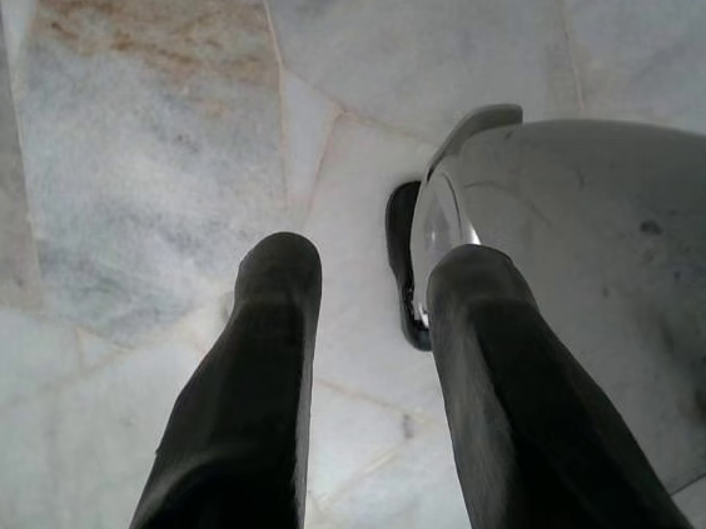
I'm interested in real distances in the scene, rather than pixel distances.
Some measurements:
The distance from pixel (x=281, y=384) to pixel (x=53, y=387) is 0.69 m.
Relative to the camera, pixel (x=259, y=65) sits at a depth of 0.57 m.
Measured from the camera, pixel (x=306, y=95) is 0.57 m away.
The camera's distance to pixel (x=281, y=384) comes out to 0.06 m.
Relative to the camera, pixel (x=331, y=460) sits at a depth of 0.65 m.
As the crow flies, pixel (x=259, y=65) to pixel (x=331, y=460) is 0.48 m.
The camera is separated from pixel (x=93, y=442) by 0.65 m.
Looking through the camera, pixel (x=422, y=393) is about 0.63 m away.
